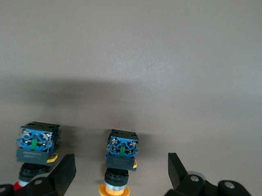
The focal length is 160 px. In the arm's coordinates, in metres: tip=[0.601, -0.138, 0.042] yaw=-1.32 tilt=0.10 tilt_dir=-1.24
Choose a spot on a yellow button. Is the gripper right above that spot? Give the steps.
Yellow button: at (120, 157)
Where the gripper would land: (120, 147)
Offset right in the picture ≈ 0.000 m
Offset up in the picture ≈ -0.011 m
Picture right, in the arm's axes = (cos(yaw), sin(yaw)) = (cos(-1.32), sin(-1.32)) = (0.248, -0.969)
Picture up, in the arm's axes = (-sin(yaw), cos(yaw)) = (0.969, 0.248)
Move = offset right × picture right + offset up × picture up = 0.000 × (0.248, -0.969) + (-0.011) × (0.969, 0.248) = (-0.011, -0.003) m
Goal = tip + move = (0.601, -0.138) + (-0.011, -0.003) = (0.590, -0.141) m
Distance to move = √((-0.011)² + (-0.003)²) = 0.011 m
Lined up (within 0.02 m)? 0.011 < 0.02, so yes
